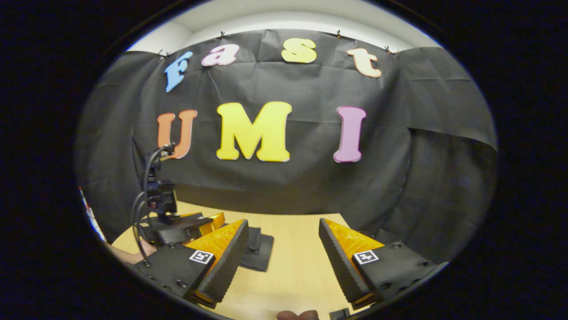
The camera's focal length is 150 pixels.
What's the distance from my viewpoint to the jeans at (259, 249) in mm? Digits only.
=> 454
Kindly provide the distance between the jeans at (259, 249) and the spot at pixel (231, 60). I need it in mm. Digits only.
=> 1110
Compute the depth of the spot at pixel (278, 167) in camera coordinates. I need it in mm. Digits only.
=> 666
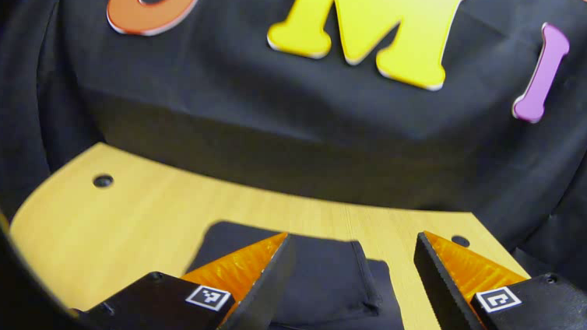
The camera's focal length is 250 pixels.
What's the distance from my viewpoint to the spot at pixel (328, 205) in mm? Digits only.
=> 543
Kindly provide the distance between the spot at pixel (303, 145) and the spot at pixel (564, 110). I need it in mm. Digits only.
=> 698
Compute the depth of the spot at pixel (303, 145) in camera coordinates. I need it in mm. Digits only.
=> 449
